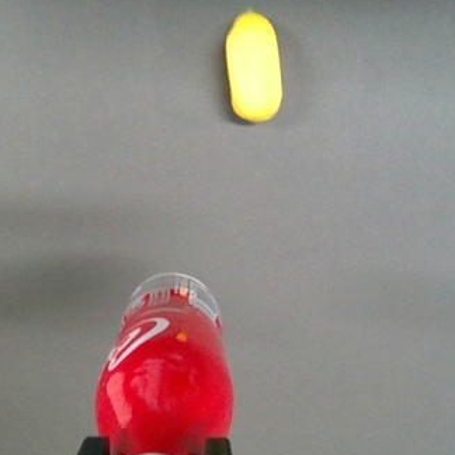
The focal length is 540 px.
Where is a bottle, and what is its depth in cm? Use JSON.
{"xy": [166, 386], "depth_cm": 17.0}
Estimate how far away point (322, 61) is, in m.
0.481
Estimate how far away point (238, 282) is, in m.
0.554
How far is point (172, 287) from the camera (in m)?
0.277
